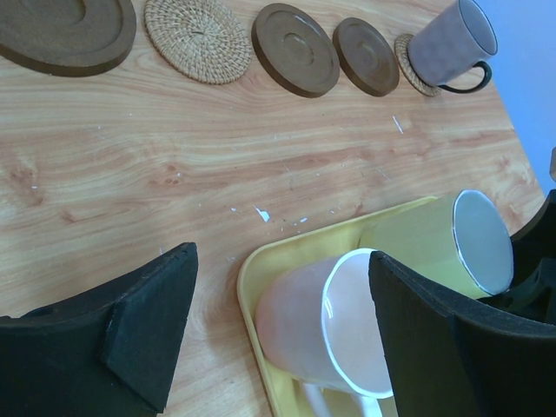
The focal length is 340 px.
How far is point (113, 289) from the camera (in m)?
0.091
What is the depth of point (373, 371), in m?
0.220
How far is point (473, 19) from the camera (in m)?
0.454
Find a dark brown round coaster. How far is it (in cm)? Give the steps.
Position in the image: (367, 60)
Edge pixels: (342, 22), (389, 92)
Span in pixels = √((389 - 342)² + (92 - 22)²) = 84 px
Real span ≈ 10.6 cm
Depth = focal length × real span / span in pixels = 340 × 10.6 / 84 = 42.9 cm
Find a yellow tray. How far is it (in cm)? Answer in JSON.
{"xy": [276, 258], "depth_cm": 28.4}
